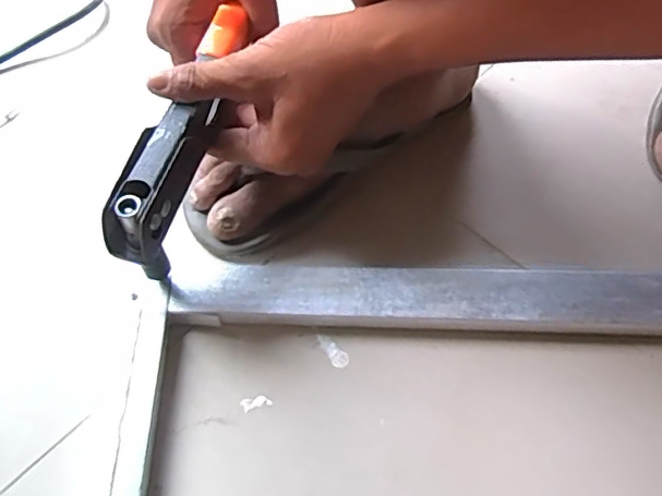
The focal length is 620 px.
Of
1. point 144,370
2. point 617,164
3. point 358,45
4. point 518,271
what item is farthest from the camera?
point 617,164

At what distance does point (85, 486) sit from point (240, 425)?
0.301 ft

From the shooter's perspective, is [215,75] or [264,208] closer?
[215,75]

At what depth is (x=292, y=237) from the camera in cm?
42.7

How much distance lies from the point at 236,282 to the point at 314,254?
6.3cm

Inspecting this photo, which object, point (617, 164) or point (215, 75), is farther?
point (617, 164)

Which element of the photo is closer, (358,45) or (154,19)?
(358,45)

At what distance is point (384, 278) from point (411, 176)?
100mm

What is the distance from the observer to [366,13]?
1.038 ft

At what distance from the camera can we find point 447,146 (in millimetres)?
476

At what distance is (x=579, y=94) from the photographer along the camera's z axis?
1.644ft

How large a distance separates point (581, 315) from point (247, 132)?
0.23 metres

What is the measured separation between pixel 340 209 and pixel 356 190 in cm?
2.0

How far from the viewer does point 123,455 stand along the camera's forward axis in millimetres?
338

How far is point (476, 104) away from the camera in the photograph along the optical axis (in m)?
0.50

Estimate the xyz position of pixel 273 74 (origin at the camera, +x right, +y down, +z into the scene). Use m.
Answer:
(-0.032, -0.093, 0.326)

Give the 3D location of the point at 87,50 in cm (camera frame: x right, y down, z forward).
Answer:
(-22.2, -18.0, 53.2)

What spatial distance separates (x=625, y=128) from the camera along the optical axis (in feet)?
1.60

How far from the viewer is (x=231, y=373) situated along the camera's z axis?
37.9cm

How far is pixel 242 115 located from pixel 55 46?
0.26 meters

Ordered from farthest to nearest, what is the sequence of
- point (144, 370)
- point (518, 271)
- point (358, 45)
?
point (518, 271) > point (144, 370) > point (358, 45)

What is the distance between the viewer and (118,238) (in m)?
0.33

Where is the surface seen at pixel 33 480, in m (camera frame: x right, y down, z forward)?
(-0.170, 0.133, 0.342)
